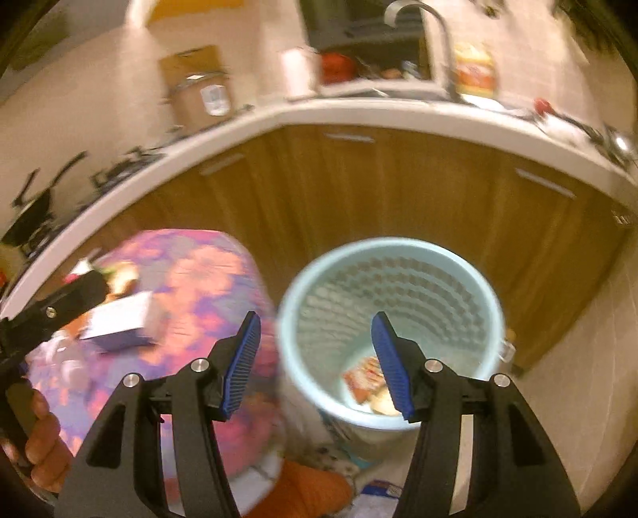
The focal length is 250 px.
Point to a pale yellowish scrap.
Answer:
(382,403)

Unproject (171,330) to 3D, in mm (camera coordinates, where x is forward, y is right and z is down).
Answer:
(237, -168, 82)

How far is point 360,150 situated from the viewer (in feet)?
2.00

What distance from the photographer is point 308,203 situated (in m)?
0.93

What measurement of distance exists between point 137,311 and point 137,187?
0.44m

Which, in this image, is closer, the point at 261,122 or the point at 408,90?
the point at 261,122

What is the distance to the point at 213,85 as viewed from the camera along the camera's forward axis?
684 mm

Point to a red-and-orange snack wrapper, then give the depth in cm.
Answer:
[361,378], 39.1 cm

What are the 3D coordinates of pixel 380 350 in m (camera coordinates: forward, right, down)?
(0.101, 0.027, 0.040)

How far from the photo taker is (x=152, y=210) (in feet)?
1.78

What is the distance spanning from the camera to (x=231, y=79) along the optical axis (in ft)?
3.25

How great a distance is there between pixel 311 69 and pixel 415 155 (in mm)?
594

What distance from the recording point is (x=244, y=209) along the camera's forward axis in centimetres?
77.2

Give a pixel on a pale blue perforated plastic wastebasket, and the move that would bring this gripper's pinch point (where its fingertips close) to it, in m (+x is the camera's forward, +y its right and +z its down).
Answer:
[430, 322], offset (0.265, 0.199, 0.077)

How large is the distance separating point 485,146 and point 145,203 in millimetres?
809

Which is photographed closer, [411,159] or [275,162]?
[411,159]

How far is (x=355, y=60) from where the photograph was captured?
0.95 m

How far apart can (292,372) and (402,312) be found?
269 mm

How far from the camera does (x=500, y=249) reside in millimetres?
480

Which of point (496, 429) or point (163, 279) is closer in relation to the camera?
point (496, 429)
